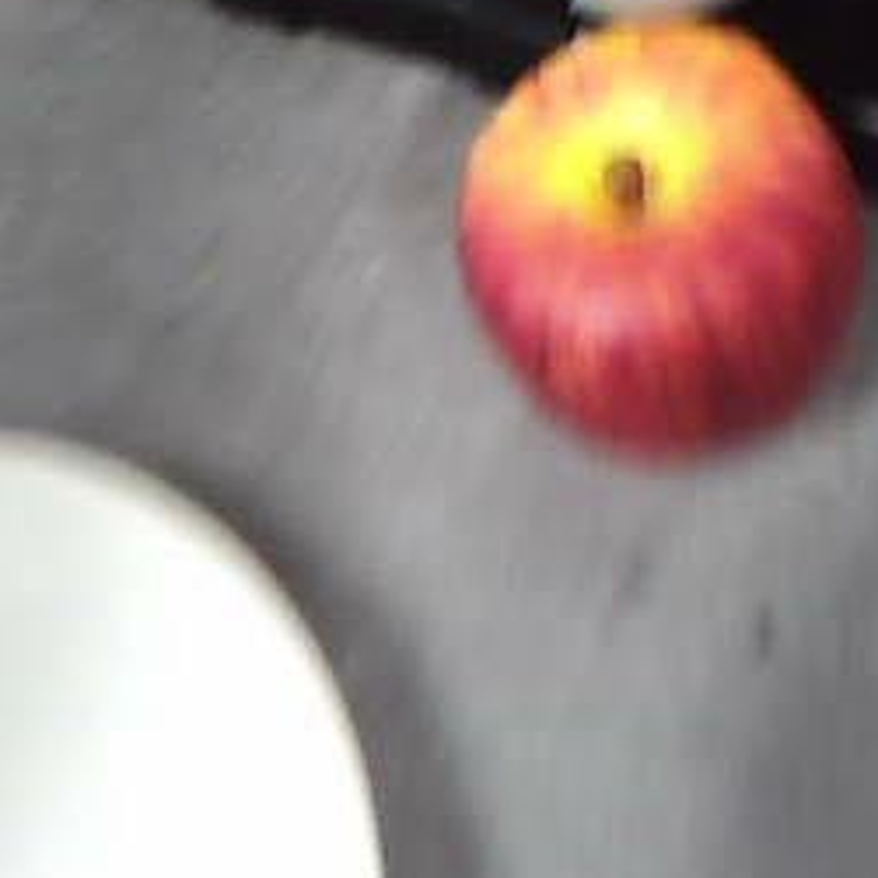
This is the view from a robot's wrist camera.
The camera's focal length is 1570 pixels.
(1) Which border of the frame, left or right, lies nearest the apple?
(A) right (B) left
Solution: (A) right
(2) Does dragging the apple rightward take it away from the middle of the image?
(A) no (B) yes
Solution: (B) yes
